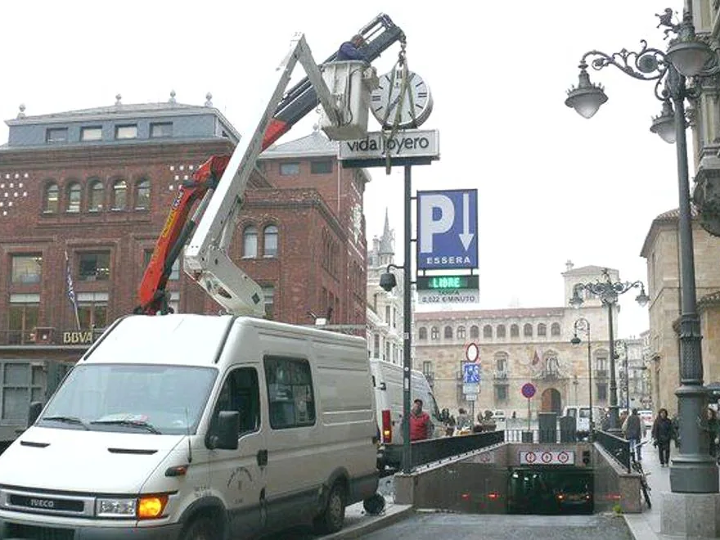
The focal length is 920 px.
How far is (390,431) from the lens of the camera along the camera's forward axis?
21487 millimetres

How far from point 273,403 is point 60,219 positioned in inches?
1791

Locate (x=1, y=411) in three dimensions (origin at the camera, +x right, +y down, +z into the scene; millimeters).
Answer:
(-5881, 2313, 15010)

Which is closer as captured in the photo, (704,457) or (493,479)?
(704,457)

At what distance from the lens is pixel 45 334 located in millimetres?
49471

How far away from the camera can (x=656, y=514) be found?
595 inches

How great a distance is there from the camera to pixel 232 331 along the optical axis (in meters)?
9.71

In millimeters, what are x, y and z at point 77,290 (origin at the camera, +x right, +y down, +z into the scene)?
(-15809, 1166, 51225)

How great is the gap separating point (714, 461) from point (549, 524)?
3521mm

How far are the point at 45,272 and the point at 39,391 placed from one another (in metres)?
39.1

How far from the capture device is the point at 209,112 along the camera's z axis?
53.4 metres

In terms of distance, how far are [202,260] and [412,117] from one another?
6703mm

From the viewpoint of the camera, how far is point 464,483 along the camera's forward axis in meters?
23.2

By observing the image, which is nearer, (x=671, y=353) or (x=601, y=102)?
(x=601, y=102)

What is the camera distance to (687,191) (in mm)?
12203

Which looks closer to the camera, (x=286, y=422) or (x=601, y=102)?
(x=286, y=422)

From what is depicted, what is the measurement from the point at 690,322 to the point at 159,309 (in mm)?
8104

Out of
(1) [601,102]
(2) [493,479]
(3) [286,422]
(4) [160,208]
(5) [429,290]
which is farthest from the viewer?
(4) [160,208]

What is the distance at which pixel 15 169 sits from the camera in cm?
5383

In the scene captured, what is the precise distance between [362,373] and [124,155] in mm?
42523

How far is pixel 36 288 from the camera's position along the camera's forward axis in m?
52.0

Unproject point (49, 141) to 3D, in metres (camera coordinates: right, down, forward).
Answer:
(-18.82, -7.76, 55.53)

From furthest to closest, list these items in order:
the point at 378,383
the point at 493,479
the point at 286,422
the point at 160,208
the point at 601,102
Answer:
the point at 160,208 > the point at 493,479 > the point at 378,383 > the point at 601,102 > the point at 286,422
